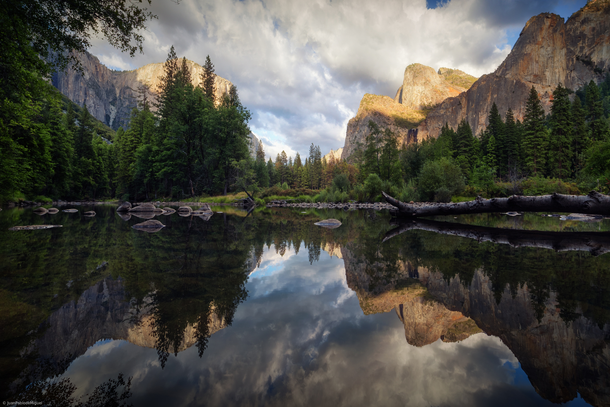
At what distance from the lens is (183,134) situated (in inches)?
1116

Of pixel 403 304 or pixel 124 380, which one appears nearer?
pixel 124 380

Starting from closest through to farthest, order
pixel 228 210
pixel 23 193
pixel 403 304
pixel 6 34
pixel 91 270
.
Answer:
pixel 403 304
pixel 91 270
pixel 6 34
pixel 228 210
pixel 23 193

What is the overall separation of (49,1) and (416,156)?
3573cm

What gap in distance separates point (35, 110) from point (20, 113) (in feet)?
22.1

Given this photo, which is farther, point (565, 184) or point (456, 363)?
point (565, 184)

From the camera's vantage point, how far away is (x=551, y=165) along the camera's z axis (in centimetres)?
3606

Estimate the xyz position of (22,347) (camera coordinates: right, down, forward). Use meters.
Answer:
(-1.78, 0.91, 1.51)

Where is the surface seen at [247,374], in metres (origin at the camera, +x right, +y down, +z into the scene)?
(-0.33, 0.99, 1.39)

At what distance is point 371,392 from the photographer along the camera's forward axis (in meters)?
1.28

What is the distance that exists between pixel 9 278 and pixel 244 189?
24.9 metres

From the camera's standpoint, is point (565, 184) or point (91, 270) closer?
point (91, 270)

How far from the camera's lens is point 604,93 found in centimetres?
7212

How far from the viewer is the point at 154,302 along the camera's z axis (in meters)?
2.31

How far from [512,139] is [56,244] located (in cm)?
5871

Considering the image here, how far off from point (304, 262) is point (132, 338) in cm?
260

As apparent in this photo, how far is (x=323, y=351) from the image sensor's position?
164cm

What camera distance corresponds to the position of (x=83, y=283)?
273 cm

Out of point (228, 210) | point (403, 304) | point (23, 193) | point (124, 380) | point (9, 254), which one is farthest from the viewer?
point (23, 193)

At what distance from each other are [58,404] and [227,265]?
2.50m

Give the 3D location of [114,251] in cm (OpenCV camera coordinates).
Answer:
(-341, 87, 427)

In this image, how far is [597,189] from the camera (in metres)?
16.7

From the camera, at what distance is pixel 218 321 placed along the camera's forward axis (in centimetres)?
201
